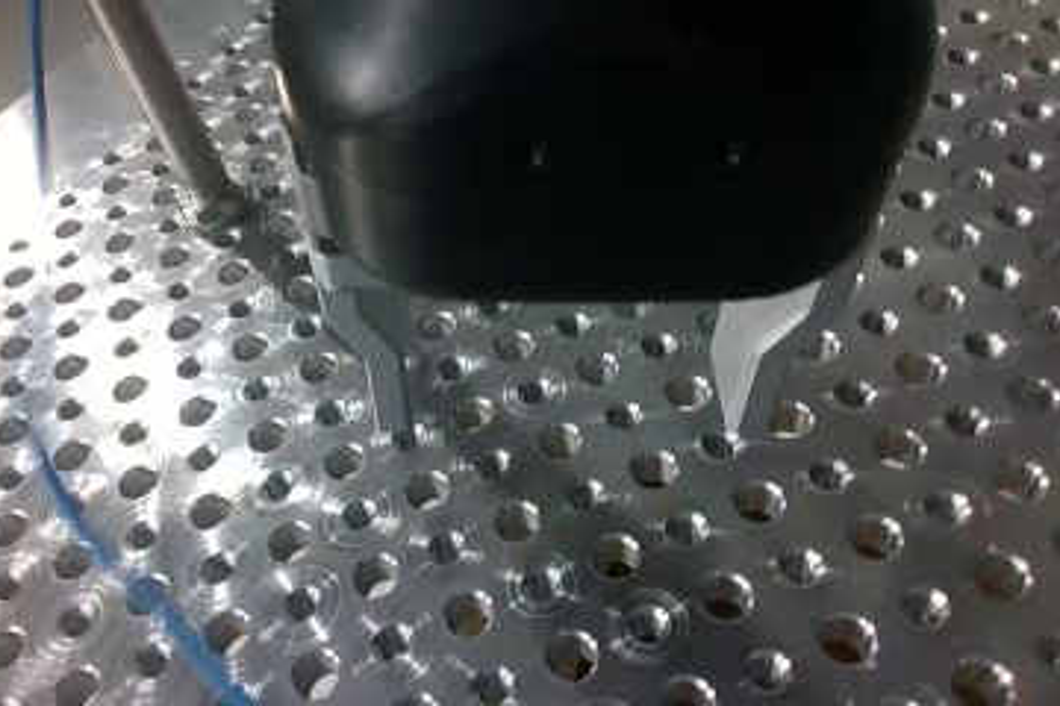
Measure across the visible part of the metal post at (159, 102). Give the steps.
Physical span ≈ 1.1 cm
Endpoints: (144, 110), (186, 89)
Span in the image = √((186 − 144)² + (110 − 89)²) = 47 px
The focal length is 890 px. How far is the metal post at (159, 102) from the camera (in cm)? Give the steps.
Distance from the camera = focal length × physical span / span in the image = 890 × 1.1 / 47 = 20.8 cm
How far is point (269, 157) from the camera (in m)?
0.261
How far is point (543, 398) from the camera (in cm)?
19.2
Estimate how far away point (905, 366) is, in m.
0.179
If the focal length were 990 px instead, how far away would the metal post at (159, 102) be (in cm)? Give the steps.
Distance from the camera = focal length × physical span / span in the image = 990 × 1.1 / 47 = 23.2 cm
